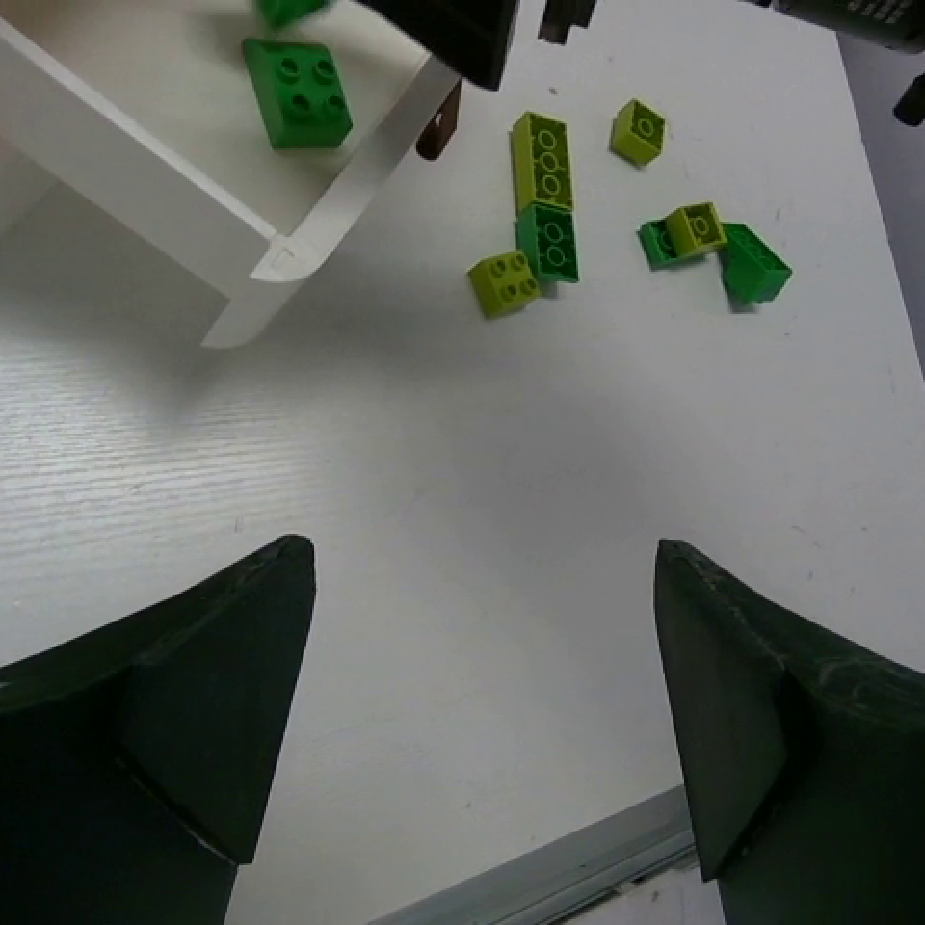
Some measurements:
Working right-to-left across the frame, which of the green lego at x=297, y=85 and the yellow-green lego at x=536, y=135 gets handled last, the yellow-green lego at x=536, y=135 or the green lego at x=297, y=85?
the green lego

Is the list [the green lego at x=297, y=85, the single-stud yellow-green block at x=503, y=280] already sorted by image x from largest to smallest, with x growing rightward?
no

Taking image rows numbered from the top, is the row of the yellow-green lego at x=536, y=135 minus the row of the single-stud yellow-green block at x=503, y=280 positive or negative?
negative

In a depth map where nearer surfaces are rendered brighter, which of the single-stud yellow-green block at x=503, y=280 or the green lego at x=297, y=85 would appear brighter?
the green lego

